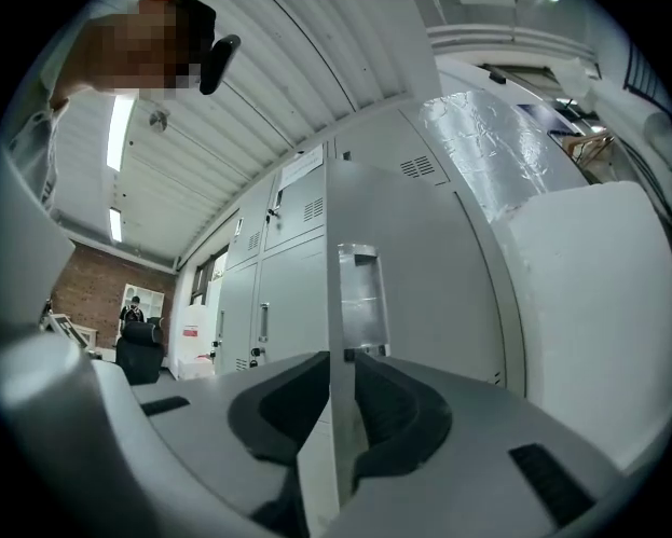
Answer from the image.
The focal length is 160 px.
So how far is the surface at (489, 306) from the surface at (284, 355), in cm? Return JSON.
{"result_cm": 41.7}
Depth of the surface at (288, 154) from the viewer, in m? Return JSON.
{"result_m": 1.510}
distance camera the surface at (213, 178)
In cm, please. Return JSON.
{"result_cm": 165.6}
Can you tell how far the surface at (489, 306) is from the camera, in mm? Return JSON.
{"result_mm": 176}
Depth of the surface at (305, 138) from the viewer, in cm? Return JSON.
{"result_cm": 143.7}
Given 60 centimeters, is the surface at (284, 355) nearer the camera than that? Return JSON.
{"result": true}
